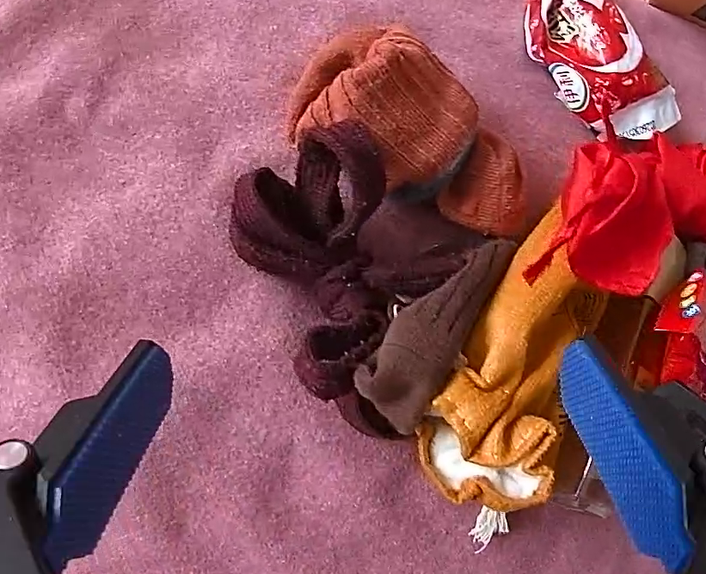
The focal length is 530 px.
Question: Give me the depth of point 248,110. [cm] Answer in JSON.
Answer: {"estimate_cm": 17.4}

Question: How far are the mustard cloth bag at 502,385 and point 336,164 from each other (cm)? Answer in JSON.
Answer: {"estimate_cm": 8.1}

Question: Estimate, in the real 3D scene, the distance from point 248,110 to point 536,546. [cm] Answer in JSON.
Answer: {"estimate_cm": 21.2}

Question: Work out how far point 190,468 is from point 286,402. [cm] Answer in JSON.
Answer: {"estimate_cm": 4.0}

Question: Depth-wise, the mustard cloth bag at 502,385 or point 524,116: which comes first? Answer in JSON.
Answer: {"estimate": "mustard cloth bag at 502,385"}

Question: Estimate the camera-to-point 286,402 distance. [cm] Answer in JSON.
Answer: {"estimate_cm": 17.4}

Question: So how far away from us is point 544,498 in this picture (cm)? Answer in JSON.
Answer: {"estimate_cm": 13.4}

